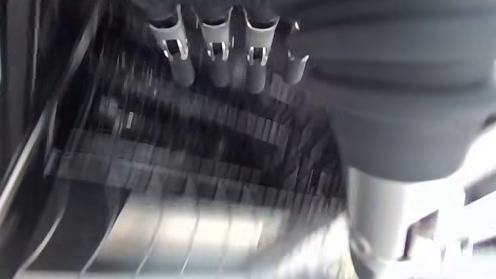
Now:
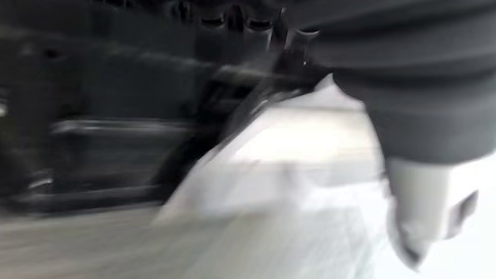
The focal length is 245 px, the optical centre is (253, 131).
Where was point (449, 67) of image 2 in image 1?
on the gripper
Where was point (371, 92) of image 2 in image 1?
on the gripper
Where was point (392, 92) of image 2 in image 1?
on the gripper
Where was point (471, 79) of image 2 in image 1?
on the gripper
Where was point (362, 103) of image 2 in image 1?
on the gripper
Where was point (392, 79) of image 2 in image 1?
on the gripper
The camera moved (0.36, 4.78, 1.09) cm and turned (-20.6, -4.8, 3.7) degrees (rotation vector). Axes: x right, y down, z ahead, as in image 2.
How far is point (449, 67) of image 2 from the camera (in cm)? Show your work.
Same point in image 1: it moves with the camera, so can't triangulate
Estimated depth ≈ 6.2 cm
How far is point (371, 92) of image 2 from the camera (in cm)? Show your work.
Same point in image 1: it moves with the camera, so can't triangulate
Estimated depth ≈ 8.3 cm
